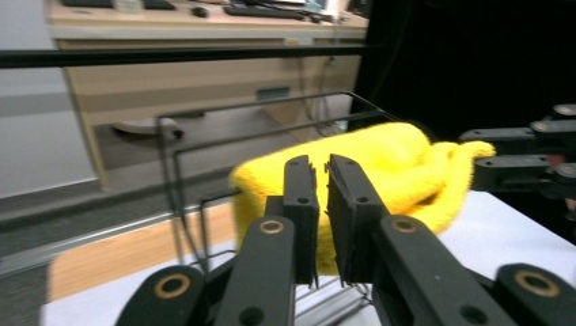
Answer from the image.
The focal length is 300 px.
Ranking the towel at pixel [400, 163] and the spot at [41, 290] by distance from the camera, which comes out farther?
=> spot at [41, 290]
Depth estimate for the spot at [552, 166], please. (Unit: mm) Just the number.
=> 164
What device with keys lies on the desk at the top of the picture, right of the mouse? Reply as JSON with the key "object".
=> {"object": "keyboard"}
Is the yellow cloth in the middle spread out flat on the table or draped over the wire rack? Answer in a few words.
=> Draped over the rack
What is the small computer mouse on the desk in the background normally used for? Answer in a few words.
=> Moving a computer's pointer
